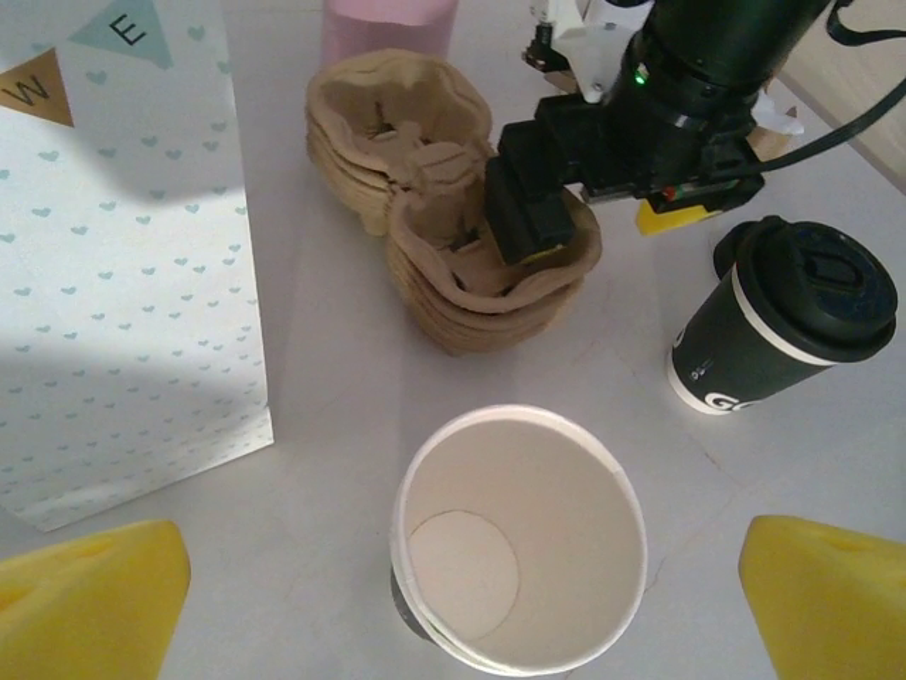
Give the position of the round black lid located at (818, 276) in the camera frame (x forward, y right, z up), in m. (0.289, 0.191, 0.033)
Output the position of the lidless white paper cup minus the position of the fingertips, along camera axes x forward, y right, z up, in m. (0.184, 0.032, -0.074)
